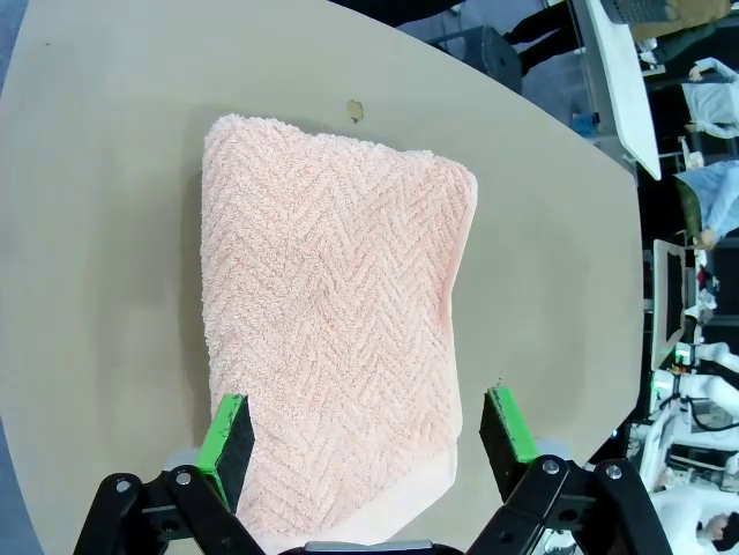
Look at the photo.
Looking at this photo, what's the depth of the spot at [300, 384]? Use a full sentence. Seen from the camera, the spot at [300, 384] lies at a depth of 21.7cm.
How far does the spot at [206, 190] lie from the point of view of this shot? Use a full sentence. The range from the camera to the spot at [206, 190] is 19.8cm.
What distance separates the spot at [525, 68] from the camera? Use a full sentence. The spot at [525, 68] has a depth from the camera of 198.4cm.
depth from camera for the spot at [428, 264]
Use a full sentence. Looking through the camera, the spot at [428, 264] is about 27.3cm away.
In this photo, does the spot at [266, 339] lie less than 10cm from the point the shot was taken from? no
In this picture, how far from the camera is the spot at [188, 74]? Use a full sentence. The estimated depth of the spot at [188, 74] from the camera is 23.0cm.
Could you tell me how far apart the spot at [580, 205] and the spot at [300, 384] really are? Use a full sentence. In the real scene, the spot at [580, 205] and the spot at [300, 384] are separated by 57.7cm, point to point.
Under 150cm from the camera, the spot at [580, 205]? yes
